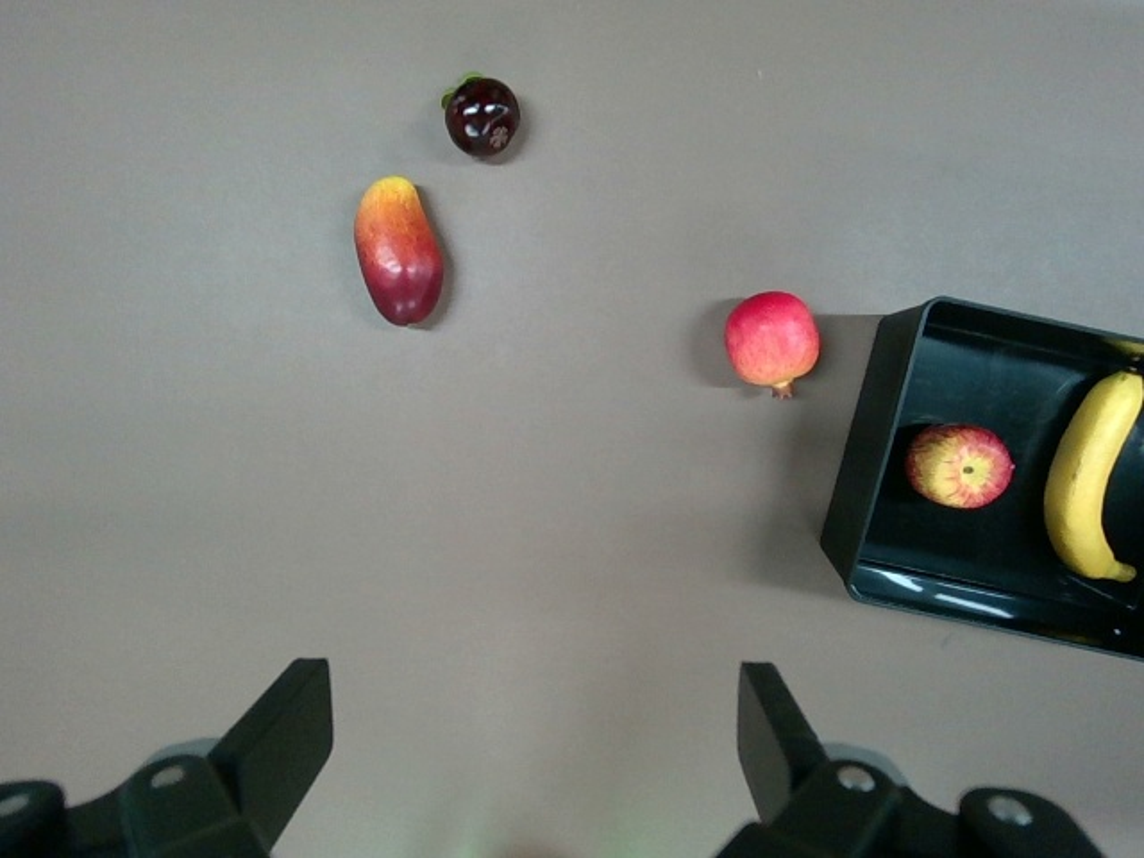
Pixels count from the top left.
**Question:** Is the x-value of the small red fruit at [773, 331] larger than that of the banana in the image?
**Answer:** no

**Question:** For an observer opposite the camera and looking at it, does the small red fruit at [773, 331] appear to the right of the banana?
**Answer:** yes

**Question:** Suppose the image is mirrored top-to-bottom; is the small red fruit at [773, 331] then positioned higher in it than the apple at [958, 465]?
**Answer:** no

